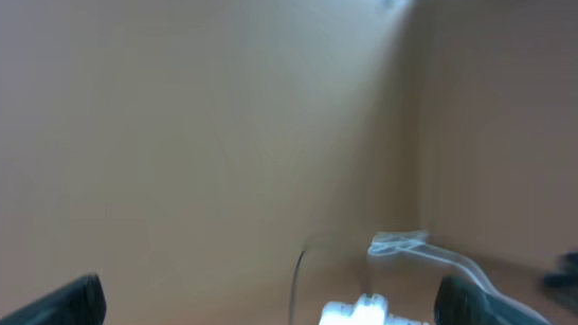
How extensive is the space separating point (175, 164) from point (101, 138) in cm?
13.6

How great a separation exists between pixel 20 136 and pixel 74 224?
16.1 centimetres

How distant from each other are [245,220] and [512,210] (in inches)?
26.64

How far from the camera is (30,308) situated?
68mm

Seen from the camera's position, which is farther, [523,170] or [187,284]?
[523,170]

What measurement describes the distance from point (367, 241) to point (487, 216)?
32.2 centimetres

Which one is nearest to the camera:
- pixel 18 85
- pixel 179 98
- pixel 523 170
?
pixel 18 85

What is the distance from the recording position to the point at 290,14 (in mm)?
788

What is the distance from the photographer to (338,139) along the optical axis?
2.936ft

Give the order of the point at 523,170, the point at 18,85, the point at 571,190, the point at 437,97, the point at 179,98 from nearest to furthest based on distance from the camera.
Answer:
the point at 18,85 → the point at 179,98 → the point at 571,190 → the point at 523,170 → the point at 437,97

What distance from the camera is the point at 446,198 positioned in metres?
1.026

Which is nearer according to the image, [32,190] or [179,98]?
[32,190]

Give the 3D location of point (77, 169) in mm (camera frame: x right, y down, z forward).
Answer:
(-350, 12, 550)

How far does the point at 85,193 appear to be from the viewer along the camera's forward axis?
558 mm

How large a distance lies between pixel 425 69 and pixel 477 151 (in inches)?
11.83

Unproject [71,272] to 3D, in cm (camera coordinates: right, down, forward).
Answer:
(-36.4, 18.4, 54.9)

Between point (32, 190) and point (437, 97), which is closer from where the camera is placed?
point (32, 190)

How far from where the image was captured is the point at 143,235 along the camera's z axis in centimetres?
61.6

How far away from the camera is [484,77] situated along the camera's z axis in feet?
3.098

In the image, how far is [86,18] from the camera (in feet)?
1.787

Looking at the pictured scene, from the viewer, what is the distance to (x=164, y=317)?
25.36 inches

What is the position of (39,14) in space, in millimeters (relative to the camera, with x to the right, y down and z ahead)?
(-380, -226, 506)

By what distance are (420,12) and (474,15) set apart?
0.172 m
